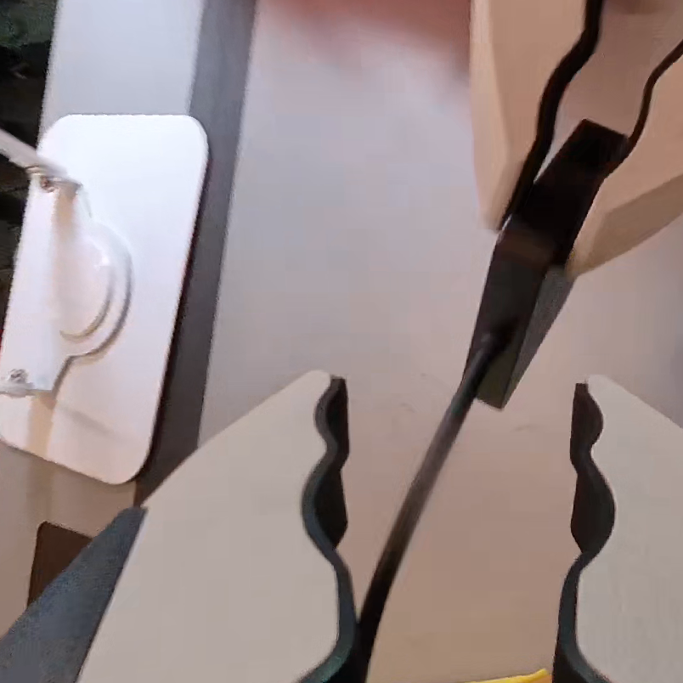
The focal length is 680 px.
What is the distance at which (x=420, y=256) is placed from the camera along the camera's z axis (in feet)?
1.114

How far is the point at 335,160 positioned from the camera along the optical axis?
0.382 metres

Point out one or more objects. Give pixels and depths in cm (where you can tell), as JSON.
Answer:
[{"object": "cable", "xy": [414, 505]}, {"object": "switch", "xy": [528, 285], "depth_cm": 15.0}]

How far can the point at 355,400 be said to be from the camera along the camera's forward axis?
349mm

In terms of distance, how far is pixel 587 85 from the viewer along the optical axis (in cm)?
30.0

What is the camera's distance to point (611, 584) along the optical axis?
0.240 ft

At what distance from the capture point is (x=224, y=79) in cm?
44.4
